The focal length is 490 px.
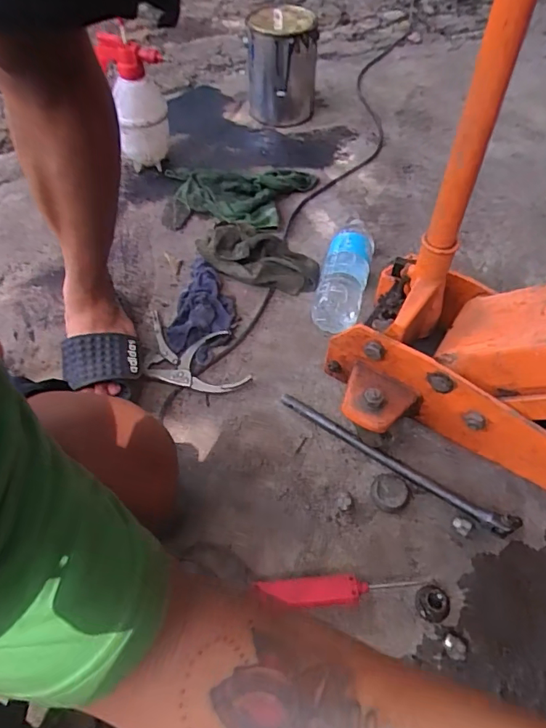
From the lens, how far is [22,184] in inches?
42.40

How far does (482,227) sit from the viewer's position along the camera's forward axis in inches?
39.32

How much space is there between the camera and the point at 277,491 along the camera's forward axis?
2.258 feet

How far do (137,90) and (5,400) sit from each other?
3.072 ft

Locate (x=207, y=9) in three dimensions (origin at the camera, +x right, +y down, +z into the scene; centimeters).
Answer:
(-25.1, -135.9, 189.5)

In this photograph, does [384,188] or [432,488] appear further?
[384,188]

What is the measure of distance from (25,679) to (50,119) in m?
0.499

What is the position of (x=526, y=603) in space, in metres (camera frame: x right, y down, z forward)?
(0.310, 0.293, 0.605)

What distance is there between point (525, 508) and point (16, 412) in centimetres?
67.6

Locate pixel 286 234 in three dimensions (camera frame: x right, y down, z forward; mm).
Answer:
(27, -261, 996)

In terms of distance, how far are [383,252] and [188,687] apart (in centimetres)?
85.1

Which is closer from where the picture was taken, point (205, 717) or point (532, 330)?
point (205, 717)

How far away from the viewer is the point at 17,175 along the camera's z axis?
1081 millimetres

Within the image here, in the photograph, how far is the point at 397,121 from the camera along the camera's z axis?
1.249 metres

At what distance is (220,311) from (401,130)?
722mm

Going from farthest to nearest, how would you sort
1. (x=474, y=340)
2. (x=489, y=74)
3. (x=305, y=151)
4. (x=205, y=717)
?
(x=305, y=151) > (x=474, y=340) > (x=489, y=74) > (x=205, y=717)

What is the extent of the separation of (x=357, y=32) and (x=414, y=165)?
30.16 inches

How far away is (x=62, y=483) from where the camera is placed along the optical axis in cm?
21.5

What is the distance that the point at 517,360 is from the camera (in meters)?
0.576

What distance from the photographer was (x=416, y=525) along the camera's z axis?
0.659 m

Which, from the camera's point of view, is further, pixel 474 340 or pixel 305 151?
pixel 305 151

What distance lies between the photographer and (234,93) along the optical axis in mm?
1359

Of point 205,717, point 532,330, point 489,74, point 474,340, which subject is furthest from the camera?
point 474,340
